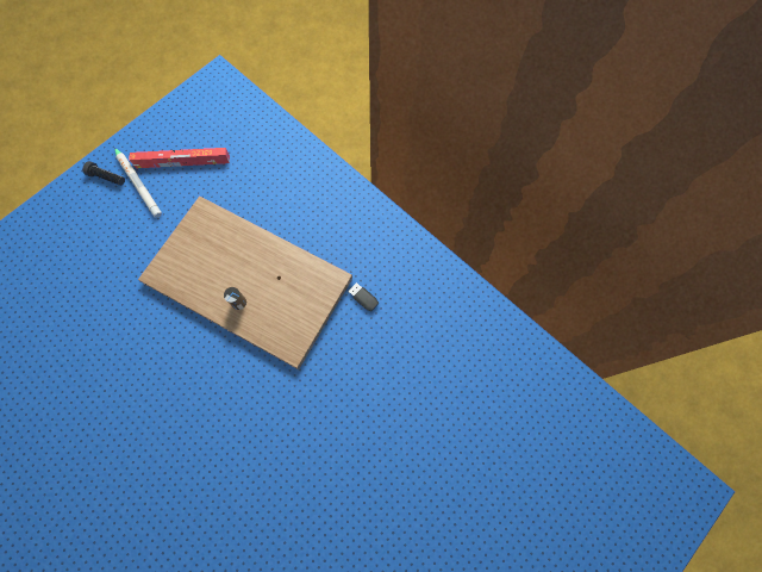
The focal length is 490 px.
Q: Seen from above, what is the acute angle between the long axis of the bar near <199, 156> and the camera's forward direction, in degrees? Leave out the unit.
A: 84
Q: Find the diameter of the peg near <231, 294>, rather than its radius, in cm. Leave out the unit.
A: 1.7
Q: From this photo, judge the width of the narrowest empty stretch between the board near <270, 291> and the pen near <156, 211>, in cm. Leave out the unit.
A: 3.2
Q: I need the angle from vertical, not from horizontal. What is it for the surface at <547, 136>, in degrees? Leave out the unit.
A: 0
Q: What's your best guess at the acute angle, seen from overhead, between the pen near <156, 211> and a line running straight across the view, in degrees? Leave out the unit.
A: 54
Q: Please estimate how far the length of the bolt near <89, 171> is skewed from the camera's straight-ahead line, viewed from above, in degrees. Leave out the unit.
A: 70
